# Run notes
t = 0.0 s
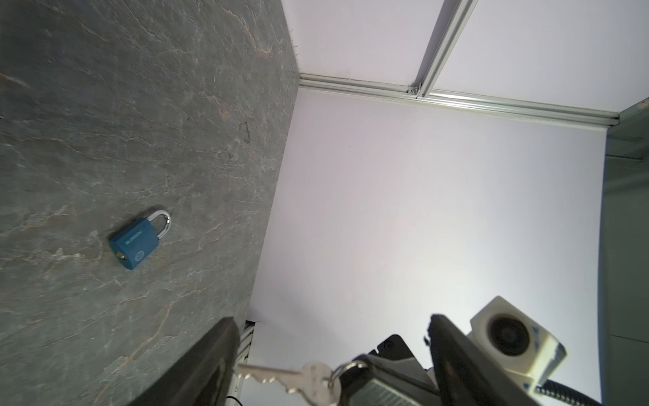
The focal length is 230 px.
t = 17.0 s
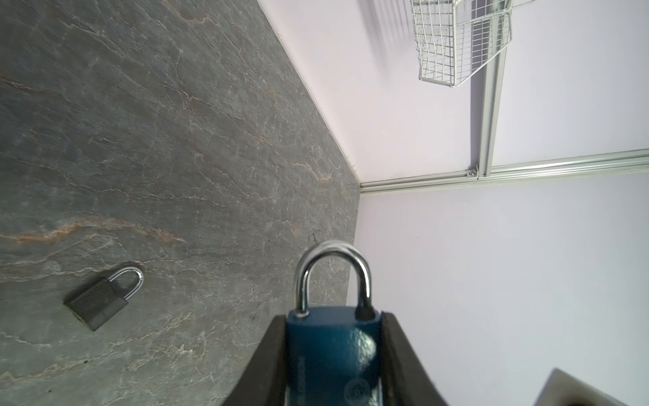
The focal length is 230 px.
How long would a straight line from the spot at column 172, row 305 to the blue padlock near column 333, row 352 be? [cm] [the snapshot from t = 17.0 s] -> Around 26.1 centimeters, point to point.
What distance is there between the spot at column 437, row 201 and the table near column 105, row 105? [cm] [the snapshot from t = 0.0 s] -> roughly 71.6 centimeters
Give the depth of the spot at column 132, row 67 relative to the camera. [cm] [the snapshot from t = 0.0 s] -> Looks like 21.1 centimeters.
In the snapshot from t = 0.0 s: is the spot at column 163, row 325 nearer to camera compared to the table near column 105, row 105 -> No
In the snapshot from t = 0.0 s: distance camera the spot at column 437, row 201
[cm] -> 68.4 centimeters from the camera.
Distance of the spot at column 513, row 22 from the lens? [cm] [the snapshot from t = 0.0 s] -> About 48.3 centimeters from the camera.
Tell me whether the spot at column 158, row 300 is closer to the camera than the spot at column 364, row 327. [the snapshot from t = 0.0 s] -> Yes
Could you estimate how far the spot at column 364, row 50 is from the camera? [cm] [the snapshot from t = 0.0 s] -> 63.1 centimeters from the camera.
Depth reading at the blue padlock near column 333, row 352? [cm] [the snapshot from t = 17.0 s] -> Roughly 7.6 centimeters.
